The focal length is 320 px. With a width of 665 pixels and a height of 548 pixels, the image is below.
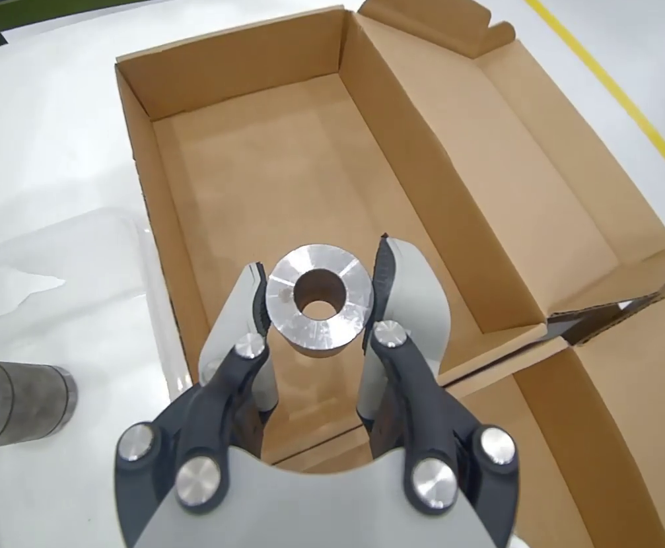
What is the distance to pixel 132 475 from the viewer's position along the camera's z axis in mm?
63

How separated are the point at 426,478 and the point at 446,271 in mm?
229

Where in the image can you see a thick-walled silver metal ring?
[284, 318]

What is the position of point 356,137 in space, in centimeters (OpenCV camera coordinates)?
(2.3, -13.6, 30.6)

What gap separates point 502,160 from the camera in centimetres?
26.8

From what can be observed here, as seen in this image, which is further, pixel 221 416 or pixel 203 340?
pixel 203 340

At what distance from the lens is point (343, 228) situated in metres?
0.28

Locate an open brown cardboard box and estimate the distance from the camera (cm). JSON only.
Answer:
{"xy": [247, 193], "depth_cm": 28.1}

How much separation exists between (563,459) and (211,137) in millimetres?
398

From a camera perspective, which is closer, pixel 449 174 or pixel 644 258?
pixel 449 174

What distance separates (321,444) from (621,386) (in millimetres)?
190

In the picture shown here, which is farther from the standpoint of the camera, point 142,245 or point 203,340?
point 203,340

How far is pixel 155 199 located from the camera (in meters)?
0.22

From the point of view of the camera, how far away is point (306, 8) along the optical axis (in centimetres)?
36.0

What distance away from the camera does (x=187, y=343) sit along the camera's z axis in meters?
0.18

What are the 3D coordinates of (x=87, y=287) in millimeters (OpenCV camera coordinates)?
(-177, 10, 222)

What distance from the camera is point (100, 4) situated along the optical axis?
0.59 metres

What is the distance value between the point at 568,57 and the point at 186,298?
1822mm

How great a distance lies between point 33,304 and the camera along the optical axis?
21.1cm
